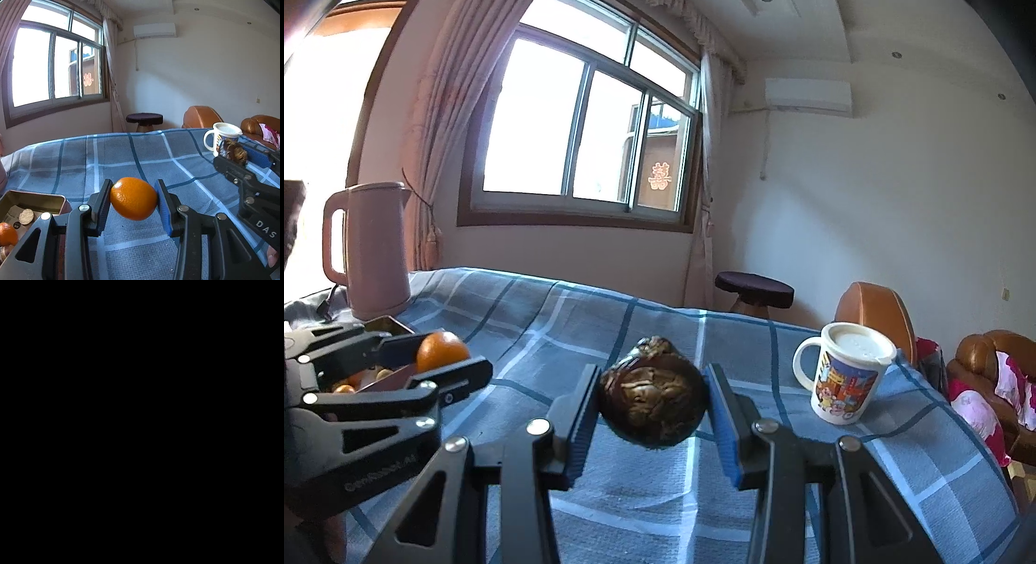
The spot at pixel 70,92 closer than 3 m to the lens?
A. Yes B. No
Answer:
A
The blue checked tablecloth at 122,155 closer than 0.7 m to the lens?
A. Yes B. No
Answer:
A
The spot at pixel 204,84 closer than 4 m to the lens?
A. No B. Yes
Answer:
B
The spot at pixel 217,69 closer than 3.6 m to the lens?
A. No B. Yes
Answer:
B
